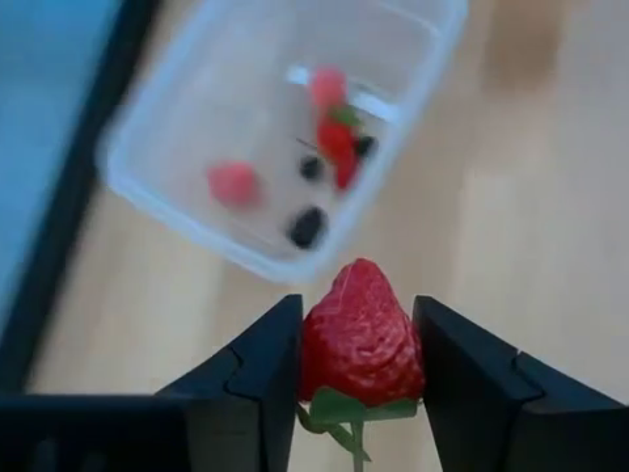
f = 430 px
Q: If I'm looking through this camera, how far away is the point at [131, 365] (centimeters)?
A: 25.9
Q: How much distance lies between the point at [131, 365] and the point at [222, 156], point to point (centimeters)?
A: 14.4
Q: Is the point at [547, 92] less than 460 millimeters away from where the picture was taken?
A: yes
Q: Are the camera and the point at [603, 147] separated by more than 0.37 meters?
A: no
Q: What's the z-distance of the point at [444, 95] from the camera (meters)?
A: 0.288
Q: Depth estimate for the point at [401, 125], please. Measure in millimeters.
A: 285
